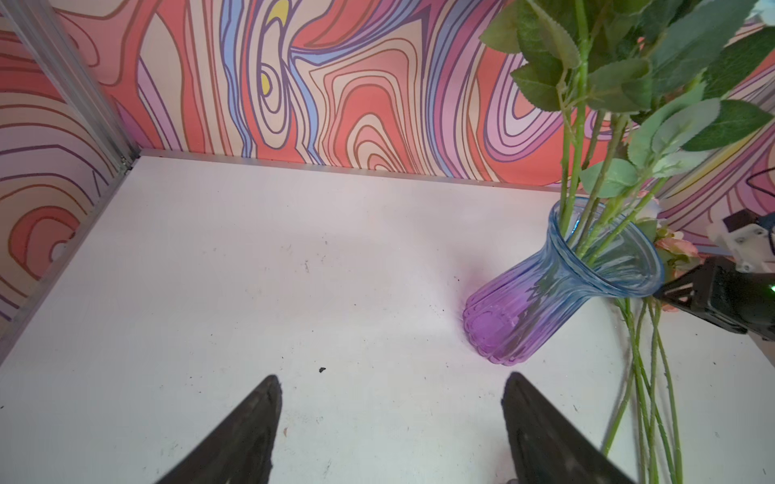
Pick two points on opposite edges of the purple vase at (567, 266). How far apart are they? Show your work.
Actual size ≈ 22.3 cm
Endpoints: (462, 322), (639, 229)
Apparent size = √((639 − 462)² + (322 − 229)²) = 200 px
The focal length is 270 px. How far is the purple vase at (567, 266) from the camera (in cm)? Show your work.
Depth = focal length × actual size / apparent size = 270 × 22.3 / 200 = 30.1 cm
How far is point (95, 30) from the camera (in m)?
0.383
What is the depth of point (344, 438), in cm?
30.9
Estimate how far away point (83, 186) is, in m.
0.447
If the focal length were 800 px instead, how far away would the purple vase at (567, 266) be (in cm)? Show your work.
Depth = focal length × actual size / apparent size = 800 × 22.3 / 200 = 89.2 cm
